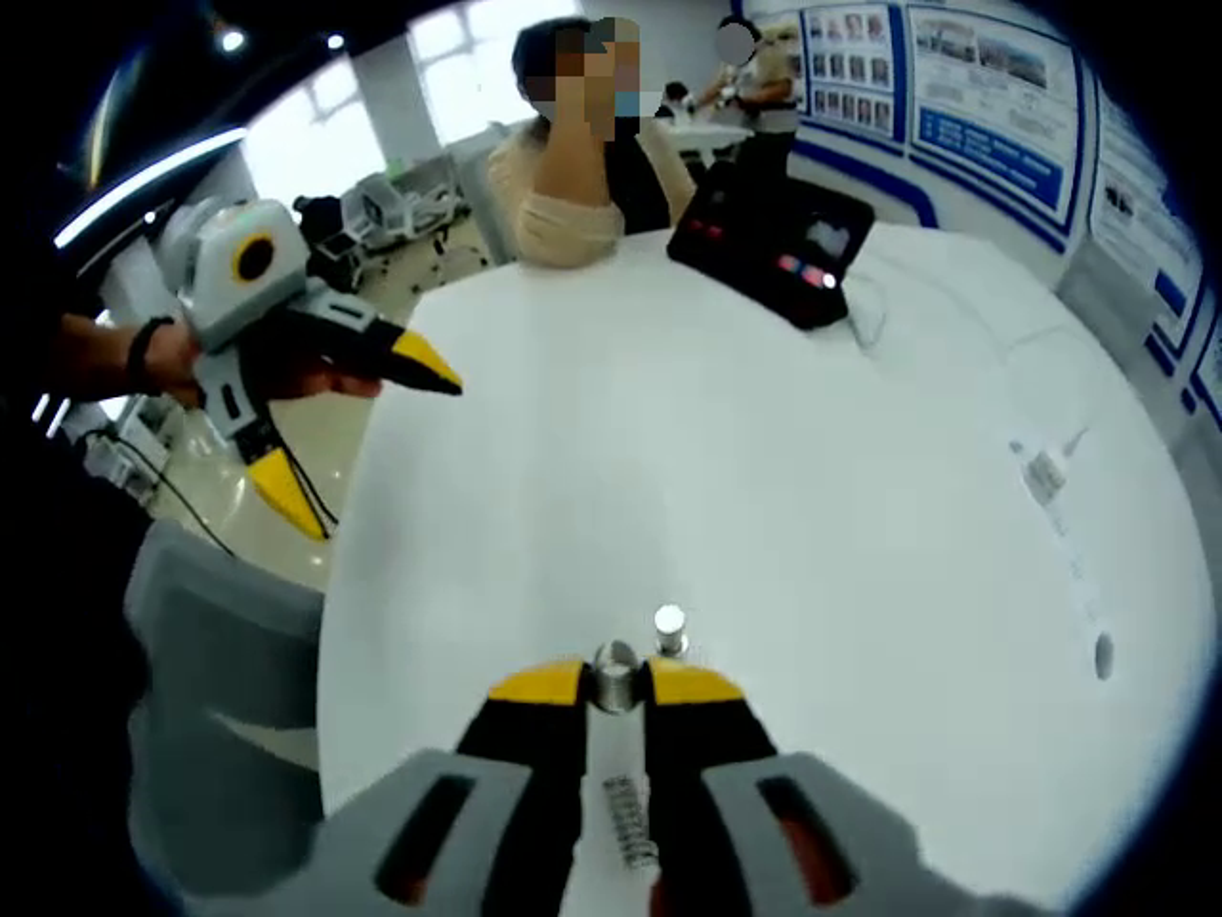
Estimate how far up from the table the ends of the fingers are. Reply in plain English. The drop is 7.9 cm.
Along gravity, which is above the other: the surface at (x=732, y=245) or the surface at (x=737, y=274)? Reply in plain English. It's the surface at (x=732, y=245).
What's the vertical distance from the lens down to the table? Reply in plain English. It's 21.6 cm up.
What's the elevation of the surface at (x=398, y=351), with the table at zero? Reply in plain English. It's 12.2 cm up.
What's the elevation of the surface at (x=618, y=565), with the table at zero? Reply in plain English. It's 0.0 cm up.
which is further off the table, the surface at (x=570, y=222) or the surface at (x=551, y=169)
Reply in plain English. It's the surface at (x=551, y=169).
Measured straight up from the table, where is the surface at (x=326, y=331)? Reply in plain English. Its height is 14.9 cm.
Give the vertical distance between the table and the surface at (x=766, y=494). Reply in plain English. It's 0.0 cm up.
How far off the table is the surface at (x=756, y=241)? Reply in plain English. Its height is 5.0 cm.
